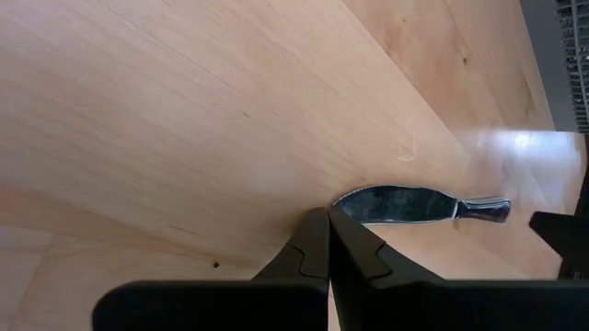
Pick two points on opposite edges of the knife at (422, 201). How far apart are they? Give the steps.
Physical size ≈ 1.8 cm
Opposite edges: (422, 187), (423, 221)
Size in the image = √((423 − 422)² + (221 − 187)²) = 34 px
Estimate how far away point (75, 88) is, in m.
0.06
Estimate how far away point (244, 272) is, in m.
0.09
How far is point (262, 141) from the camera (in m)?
0.09
